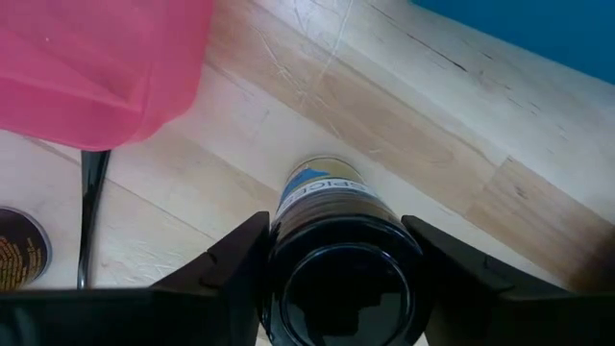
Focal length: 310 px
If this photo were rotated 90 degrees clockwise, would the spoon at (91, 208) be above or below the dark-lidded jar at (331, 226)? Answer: Above.
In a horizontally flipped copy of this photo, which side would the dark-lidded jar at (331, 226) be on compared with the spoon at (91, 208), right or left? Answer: Left.
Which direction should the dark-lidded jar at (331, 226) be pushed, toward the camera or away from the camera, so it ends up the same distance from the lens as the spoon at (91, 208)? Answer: Away from the camera.
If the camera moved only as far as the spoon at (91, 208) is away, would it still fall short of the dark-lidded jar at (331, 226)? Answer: No.
